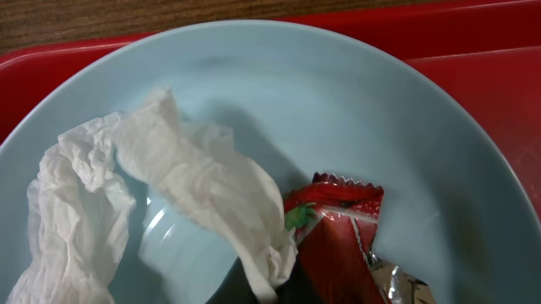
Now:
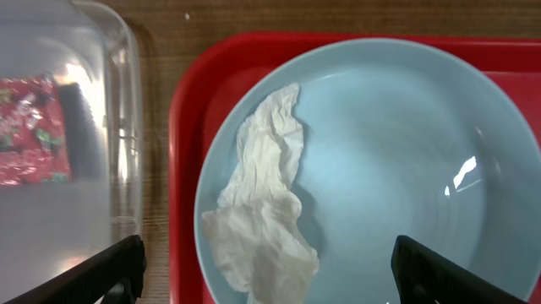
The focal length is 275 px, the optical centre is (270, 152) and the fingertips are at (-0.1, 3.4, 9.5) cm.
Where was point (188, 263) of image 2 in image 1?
out of view
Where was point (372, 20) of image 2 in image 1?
[231, 10]
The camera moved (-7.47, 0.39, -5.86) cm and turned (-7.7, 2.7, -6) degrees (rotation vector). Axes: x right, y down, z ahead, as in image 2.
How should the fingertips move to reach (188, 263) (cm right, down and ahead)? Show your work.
In image 1: out of view, so can't triangulate
Depth ≈ 15.4 cm
Right of the camera = (x - centre x) * depth / focal length = (188 - 270) * 15.4 / 275 = -4.6 cm
Down from the camera = (y - centre y) * depth / focal length = (263 - 152) * 15.4 / 275 = 6.2 cm
Offset = (right, down, depth) - fingertips = (-4.6, 6.2, 15.4) - (-0.1, 3.4, 9.5) = (-4.5, 2.8, 5.9) cm
Between the fingers? no
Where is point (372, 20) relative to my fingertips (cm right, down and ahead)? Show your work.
In image 1: (231, 10)
Lens distortion: small
With the camera's turn undone = (231, 10) rotated by (7.7, -2.7, 6) degrees = (232, -46)
Parallax in x = 232 - 372 = -140 px
Pixels from centre = 232 - 270 = -38 px
Depth = (focal length * move right - pixels from centre * move ahead) / parallax = (275 * (-7.47) - (-38) * (-5.86)) / (-140) = (-2054.25 - 222.68) / (-140) = -2276.93 / (-140) = 16.3 cm
Right of the camera = (x - centre x) * depth / focal length = (372 - 270) * 16.3 / 275 = 6.0 cm
Down from the camera = (y - centre y) * depth / focal length = (20 - 152) * 16.3 / 275 = -7.8 cm
Offset = (right, down, depth) - fingertips = (6.0, -7.8, 16.3) - (-0.1, 3.4, 9.5) = (6.1, -11.2, 6.8) cm
Between the fingers? no
